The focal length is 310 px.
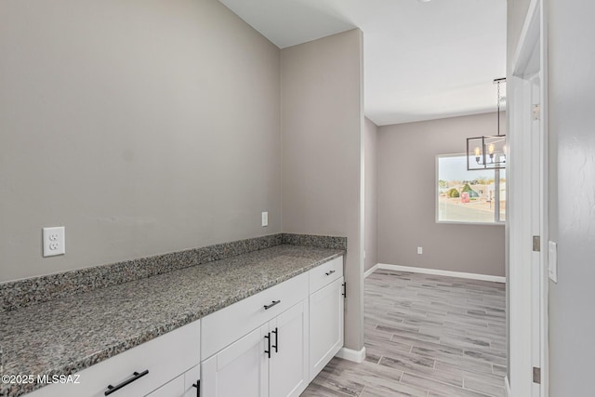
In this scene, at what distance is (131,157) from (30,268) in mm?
652

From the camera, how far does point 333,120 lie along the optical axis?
8.48 ft

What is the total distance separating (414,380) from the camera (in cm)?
224

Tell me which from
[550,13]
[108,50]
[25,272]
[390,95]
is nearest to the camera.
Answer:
[550,13]

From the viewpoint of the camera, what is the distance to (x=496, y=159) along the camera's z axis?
462 centimetres

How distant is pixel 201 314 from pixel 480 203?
16.6 feet

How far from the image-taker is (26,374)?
0.74m

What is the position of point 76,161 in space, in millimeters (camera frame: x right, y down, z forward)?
(-982, -165, 1380)

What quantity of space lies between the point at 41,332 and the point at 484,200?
5.54 metres

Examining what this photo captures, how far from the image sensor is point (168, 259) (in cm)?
178

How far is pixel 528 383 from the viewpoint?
177 centimetres

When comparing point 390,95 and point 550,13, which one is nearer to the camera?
point 550,13

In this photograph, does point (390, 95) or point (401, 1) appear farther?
point (390, 95)

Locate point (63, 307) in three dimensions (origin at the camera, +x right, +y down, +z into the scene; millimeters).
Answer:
(-893, 415, 1185)

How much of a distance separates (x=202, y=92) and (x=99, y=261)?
1192 millimetres

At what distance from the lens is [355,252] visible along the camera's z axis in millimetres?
2494

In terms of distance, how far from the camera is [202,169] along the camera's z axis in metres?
2.04

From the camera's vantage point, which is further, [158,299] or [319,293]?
[319,293]

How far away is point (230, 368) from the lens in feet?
4.41

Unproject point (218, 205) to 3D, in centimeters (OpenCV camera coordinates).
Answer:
(-55, 5, 217)

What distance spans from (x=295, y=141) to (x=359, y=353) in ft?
6.09

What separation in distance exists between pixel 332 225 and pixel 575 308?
6.06ft

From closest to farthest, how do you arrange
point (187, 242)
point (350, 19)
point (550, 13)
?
point (550, 13)
point (187, 242)
point (350, 19)
